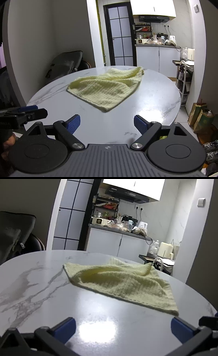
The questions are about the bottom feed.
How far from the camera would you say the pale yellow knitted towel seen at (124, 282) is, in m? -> 0.305 m.
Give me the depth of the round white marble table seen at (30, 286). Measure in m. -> 0.237 m.
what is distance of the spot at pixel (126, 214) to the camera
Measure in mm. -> 2582 mm.
